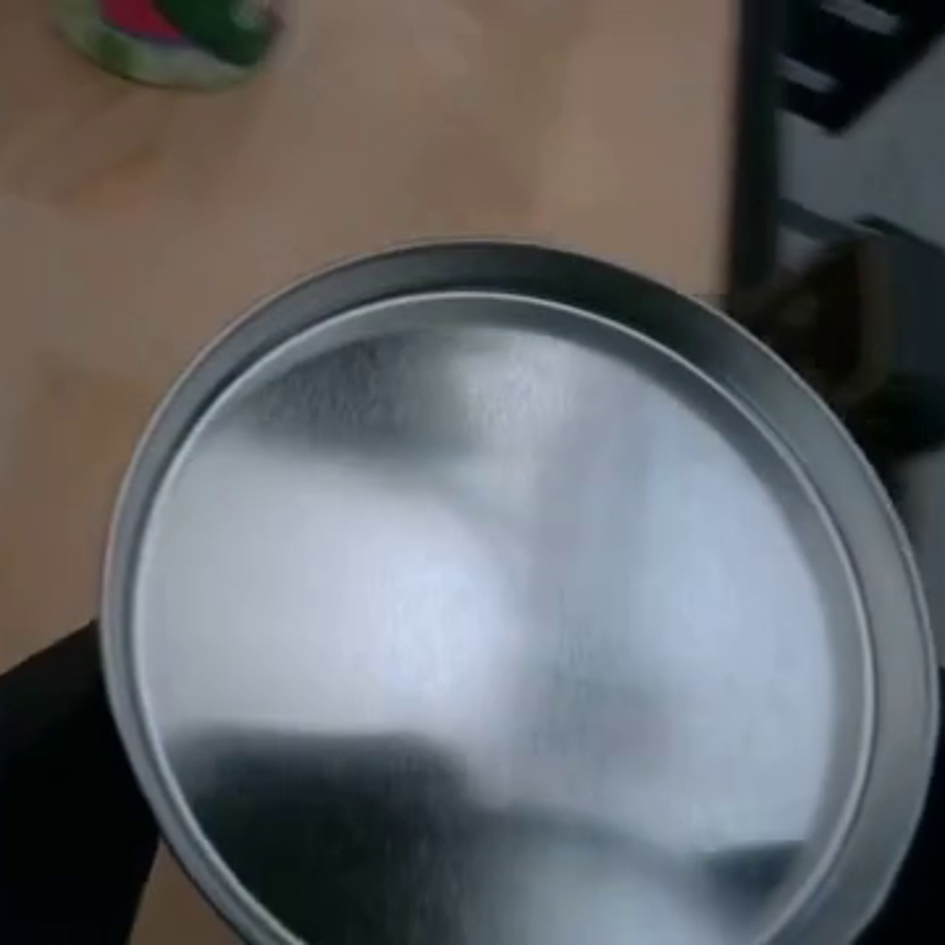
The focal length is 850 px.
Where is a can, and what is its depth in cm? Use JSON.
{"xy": [518, 591], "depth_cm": 8.0}
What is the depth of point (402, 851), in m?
0.07
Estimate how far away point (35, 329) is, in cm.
18.1
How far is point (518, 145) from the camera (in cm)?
24.8
